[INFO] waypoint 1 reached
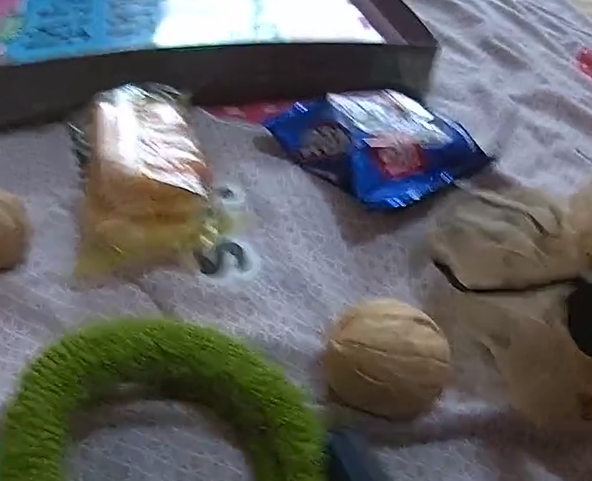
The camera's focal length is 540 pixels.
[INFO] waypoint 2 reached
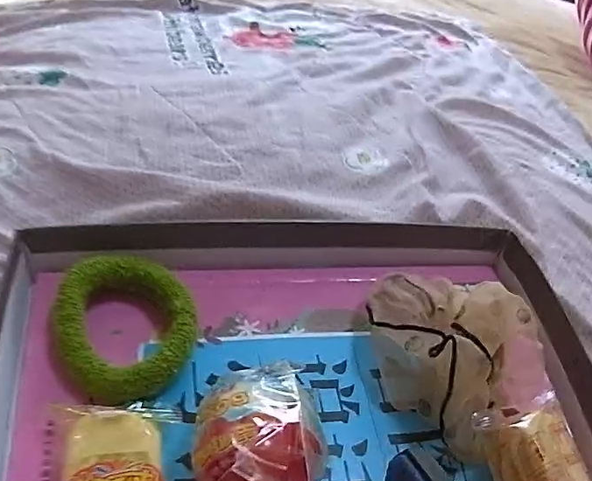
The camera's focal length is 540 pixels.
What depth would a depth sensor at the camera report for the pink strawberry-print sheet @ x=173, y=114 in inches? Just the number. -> 16.3
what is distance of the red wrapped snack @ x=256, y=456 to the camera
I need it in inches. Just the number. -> 6.7
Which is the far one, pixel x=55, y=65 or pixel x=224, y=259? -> pixel x=55, y=65
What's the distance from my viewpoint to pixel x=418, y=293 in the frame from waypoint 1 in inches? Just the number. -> 6.7
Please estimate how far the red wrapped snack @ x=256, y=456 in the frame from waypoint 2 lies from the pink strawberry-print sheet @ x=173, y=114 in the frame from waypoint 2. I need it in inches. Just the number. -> 12.1
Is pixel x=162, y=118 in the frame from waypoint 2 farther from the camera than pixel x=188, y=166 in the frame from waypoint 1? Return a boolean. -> true
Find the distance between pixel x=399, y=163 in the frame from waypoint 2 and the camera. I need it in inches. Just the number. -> 16.2
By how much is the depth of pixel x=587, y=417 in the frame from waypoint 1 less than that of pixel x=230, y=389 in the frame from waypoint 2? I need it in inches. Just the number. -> 2.6
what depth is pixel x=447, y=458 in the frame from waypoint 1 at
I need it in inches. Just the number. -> 5.0
